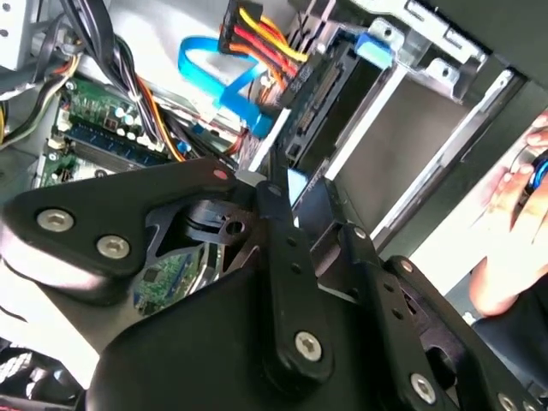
Q1. For my depth test, please say which of the point at (395, 23) and the point at (122, 236) is the farther object.
A1. The point at (395, 23).

Q2. Which is further into the scene, the point at (92, 114) or the point at (240, 289)?
A2. The point at (92, 114).

Q3. Need depth of the point at (355, 205) from the camera.
A3. Around 10.8 inches.

Q4. What's the camera depth reading for the point at (276, 138)?
A4. Around 7.2 inches.

